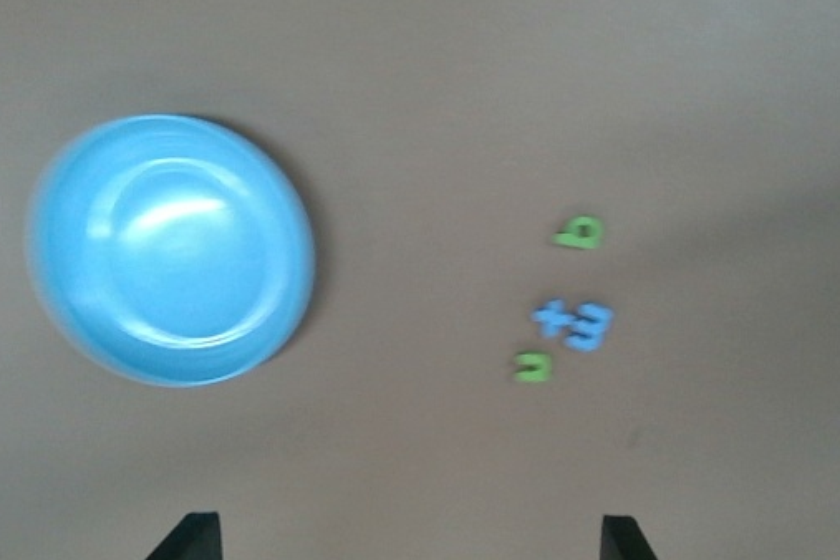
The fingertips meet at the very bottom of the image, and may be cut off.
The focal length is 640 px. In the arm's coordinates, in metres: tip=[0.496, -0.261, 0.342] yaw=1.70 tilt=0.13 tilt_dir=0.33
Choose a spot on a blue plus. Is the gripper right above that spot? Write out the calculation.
Blue plus: at (554, 317)
Going straight down, the gripper lands at: (425, 294)
Offset right in the image ≈ 0.100 m
Offset up in the image ≈ -0.020 m
Image right, in the arm's axes = (cos(yaw), sin(yaw)) = (cos(1.70), sin(1.70)) = (-0.129, 0.992)
Image up, in the arm's axes = (-sin(yaw), cos(yaw)) = (-0.992, -0.129)
Move = offset right * image right + offset up * image up = 0.100 * (-0.129, 0.992) + (-0.020) * (-0.992, -0.129) = (0.007, 0.102) m
New position = tip + move = (0.496, -0.261) + (0.007, 0.102) = (0.503, -0.159) m
Length of the move = sqrt(0.007^2 + 0.102^2) = 0.102 m
Lined up (within 0.02 m)? 0.102 >= 0.02, so no
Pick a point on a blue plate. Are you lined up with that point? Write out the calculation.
Blue plate: at (171, 242)
Going straight down, the gripper lands at: (425, 294)
Offset right in the image ≈ -0.191 m
Offset up in the image ≈ 0.046 m
Image right, in the arm's axes = (cos(yaw), sin(yaw)) = (cos(1.70), sin(1.70)) = (-0.129, 0.992)
Image up, in the arm's axes = (-sin(yaw), cos(yaw)) = (-0.992, -0.129)
Move = offset right * image right + offset up * image up = -0.191 * (-0.129, 0.992) + 0.046 * (-0.992, -0.129) = (-0.021, -0.195) m
New position = tip + move = (0.496, -0.261) + (-0.021, -0.195) = (0.475, -0.456) m
Length of the move = sqrt((-0.021)^2 + (-0.195)^2) = 0.196 m
Lined up (within 0.02 m)? 0.196 >= 0.02, so no
